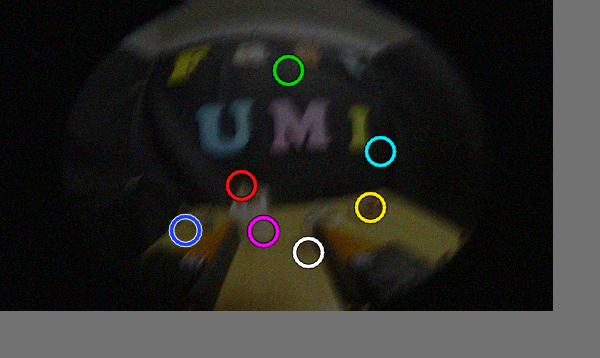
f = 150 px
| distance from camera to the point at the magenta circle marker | 0.402 m |
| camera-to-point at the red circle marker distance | 0.502 m |
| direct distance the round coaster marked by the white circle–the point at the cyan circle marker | 0.965 m |
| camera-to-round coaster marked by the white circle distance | 0.334 m |
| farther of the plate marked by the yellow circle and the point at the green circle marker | the point at the green circle marker |
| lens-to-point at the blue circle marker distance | 0.455 m |
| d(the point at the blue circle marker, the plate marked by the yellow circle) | 0.842 m |
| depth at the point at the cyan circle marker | 0.914 m |
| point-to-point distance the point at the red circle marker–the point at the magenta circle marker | 0.197 m |
